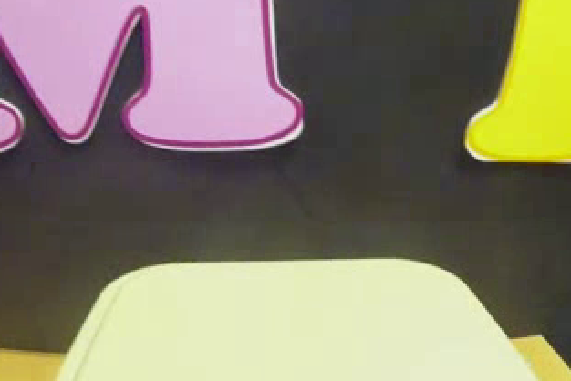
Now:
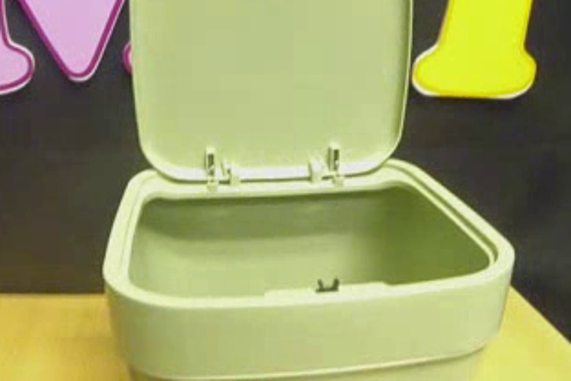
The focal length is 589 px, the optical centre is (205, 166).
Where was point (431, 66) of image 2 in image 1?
[487, 127]
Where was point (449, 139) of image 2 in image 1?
[504, 209]
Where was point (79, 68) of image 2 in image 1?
[73, 128]
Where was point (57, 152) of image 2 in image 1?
[56, 215]
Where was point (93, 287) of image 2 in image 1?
hidden
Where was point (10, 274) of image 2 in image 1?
[12, 334]
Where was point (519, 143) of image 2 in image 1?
out of view
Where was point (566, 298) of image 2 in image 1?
out of view
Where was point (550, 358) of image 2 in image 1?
out of view
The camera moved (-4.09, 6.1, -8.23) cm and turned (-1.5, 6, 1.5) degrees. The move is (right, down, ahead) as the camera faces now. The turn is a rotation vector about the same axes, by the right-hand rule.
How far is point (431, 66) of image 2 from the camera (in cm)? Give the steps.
Same point in image 1: (487, 127)
Lens distortion: too large to triangulate
Estimated depth ≈ 58.1 cm
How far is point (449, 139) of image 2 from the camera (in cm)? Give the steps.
Same point in image 1: (504, 209)
Lens distortion: too large to triangulate
Estimated depth ≈ 62.7 cm
